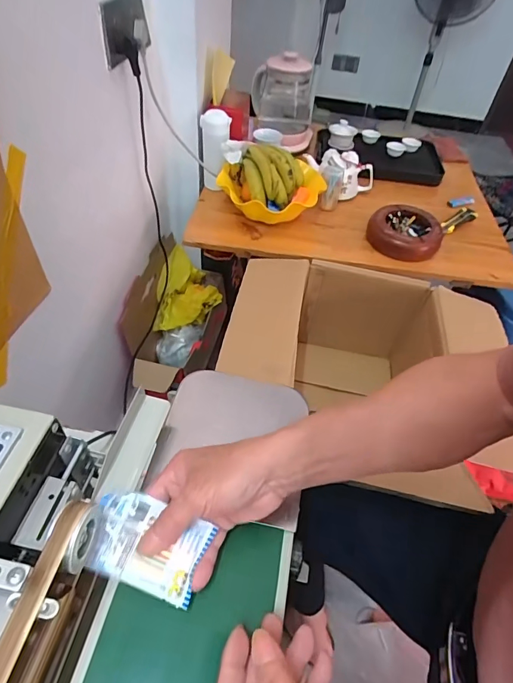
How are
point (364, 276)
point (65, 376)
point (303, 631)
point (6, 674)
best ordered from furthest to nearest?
1. point (65, 376)
2. point (364, 276)
3. point (303, 631)
4. point (6, 674)

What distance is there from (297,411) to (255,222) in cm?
59.5

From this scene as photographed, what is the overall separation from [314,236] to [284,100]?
469 millimetres

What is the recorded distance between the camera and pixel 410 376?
390 mm

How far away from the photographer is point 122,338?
3.224ft

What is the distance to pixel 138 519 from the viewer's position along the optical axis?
1.147 ft

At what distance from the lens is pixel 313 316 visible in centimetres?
96.3

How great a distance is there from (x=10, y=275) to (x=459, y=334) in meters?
0.928

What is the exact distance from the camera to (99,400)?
1206mm

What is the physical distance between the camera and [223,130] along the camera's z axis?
98.1cm

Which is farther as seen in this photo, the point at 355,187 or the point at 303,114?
the point at 303,114

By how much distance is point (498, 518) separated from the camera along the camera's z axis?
0.489m

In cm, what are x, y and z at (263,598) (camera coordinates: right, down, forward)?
(0.8, 26.4, 42.5)

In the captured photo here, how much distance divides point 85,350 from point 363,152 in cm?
97.4

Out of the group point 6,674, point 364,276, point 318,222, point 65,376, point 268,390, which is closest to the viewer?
point 6,674

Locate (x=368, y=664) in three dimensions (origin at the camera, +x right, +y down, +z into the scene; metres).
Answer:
(0.226, 0.654, 0.838)

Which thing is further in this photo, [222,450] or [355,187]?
[355,187]

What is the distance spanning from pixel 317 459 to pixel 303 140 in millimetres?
1124

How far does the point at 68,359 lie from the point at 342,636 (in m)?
0.956

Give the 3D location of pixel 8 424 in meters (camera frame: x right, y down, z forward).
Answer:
(-0.192, 0.064, 0.321)

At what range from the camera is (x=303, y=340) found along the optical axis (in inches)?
40.72

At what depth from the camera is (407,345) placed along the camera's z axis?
1008 mm

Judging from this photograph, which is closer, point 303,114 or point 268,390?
point 268,390
